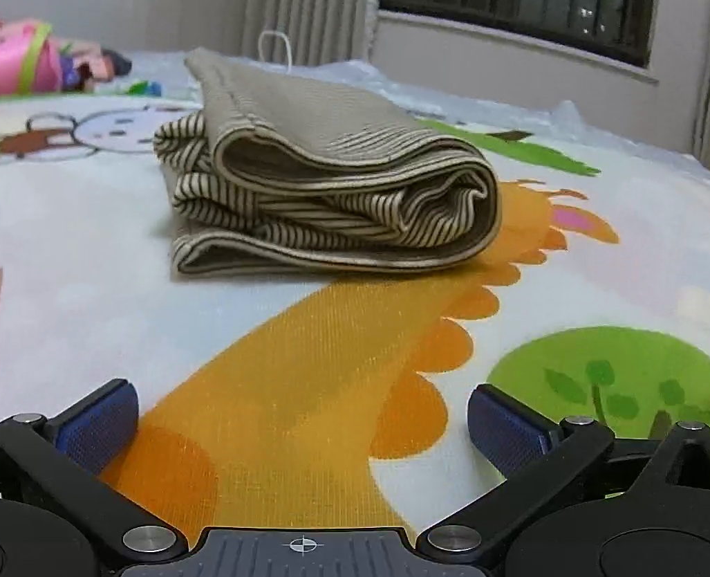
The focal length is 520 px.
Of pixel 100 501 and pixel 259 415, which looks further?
pixel 259 415

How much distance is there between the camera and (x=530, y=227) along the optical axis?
318 mm

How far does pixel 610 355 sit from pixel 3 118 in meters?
0.53

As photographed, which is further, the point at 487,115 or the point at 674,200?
the point at 487,115

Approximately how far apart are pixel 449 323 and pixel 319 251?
6.5 centimetres

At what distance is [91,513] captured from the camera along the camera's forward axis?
63 millimetres

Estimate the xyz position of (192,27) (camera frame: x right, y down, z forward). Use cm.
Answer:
(-66.7, -110.3, 190.4)

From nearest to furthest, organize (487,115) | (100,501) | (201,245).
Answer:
(100,501) → (201,245) → (487,115)

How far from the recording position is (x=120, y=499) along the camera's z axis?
0.07m

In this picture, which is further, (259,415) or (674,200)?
(674,200)

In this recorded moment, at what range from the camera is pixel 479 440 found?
13.9 centimetres

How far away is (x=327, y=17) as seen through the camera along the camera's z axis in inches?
79.52

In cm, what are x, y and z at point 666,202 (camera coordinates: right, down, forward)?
(34.0, -8.7, 47.9)

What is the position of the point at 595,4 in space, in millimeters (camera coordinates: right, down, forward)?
(1088, -1208, 1832)

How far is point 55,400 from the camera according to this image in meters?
0.14

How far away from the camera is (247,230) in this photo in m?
0.22

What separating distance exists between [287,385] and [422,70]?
218.7cm

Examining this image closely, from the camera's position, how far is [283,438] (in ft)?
0.46

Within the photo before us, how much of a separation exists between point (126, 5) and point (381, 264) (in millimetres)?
1834

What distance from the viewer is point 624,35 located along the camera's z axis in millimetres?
1824

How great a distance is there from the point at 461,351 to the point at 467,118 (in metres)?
0.71

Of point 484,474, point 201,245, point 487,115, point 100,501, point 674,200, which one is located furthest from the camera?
point 487,115

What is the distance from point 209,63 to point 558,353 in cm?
25.0
